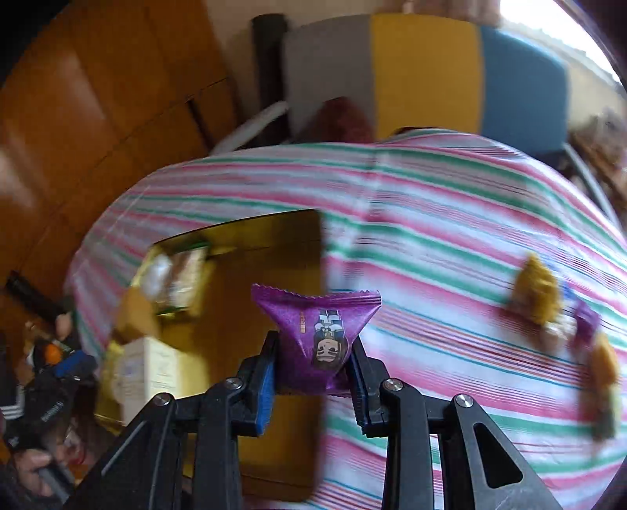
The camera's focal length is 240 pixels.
How much distance separates the camera from the spot at (468, 375)? Answer: 18.0 centimeters.
Range to the spot at (252, 79)? Answer: 97.6 centimeters.
Which of the two, the spot at (162, 92) or the spot at (457, 384), is further from the camera? Answer: The spot at (162, 92).
Does the spot at (118, 270) lie farther from the camera than the spot at (422, 392)? Answer: Yes.
Depth to the spot at (263, 454), please. Answer: 17.4 centimeters.
